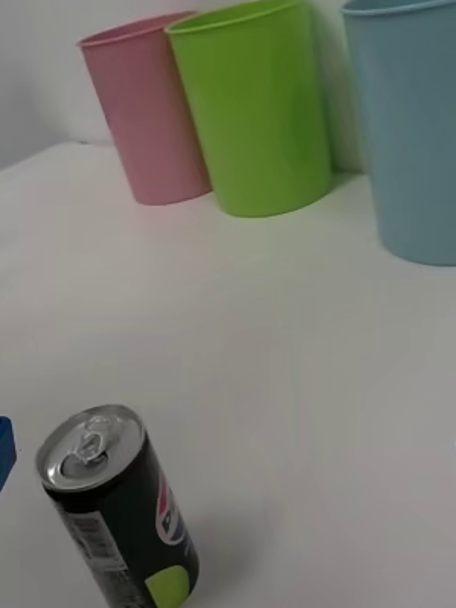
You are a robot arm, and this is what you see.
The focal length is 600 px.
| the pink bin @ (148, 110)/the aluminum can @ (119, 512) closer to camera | The aluminum can. |
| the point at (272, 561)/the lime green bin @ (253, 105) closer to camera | The point at (272, 561). |
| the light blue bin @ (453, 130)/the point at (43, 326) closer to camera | The light blue bin @ (453, 130). |
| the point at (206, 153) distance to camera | 69.2 cm. |
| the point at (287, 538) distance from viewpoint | 33.6 cm. |
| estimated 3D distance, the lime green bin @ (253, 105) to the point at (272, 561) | 45.4 cm. |
